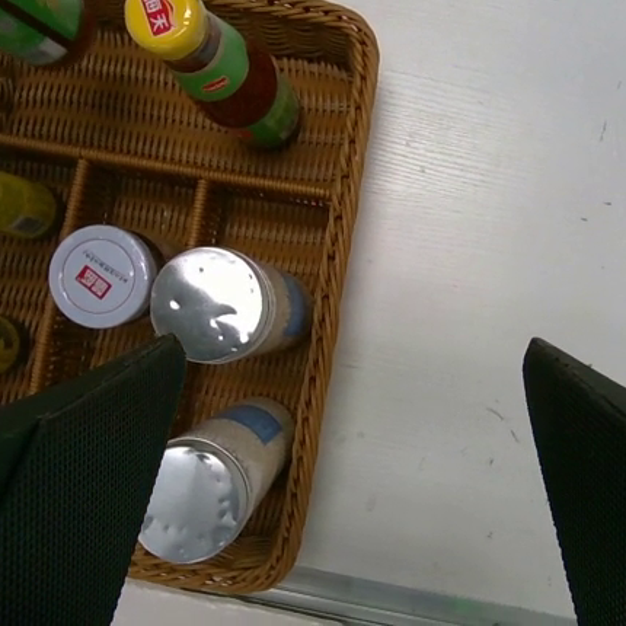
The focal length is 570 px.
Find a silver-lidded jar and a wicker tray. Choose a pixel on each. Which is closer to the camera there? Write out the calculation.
Silver-lidded jar: pixel (232, 306), depth ≈ 27.6 cm
Wicker tray: pixel (102, 130), depth ≈ 43.5 cm
Compare the depths: 27.6 < 43.5
Closer to the camera: silver-lidded jar
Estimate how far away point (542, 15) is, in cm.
43.5
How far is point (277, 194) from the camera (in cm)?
39.7
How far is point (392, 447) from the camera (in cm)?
42.9
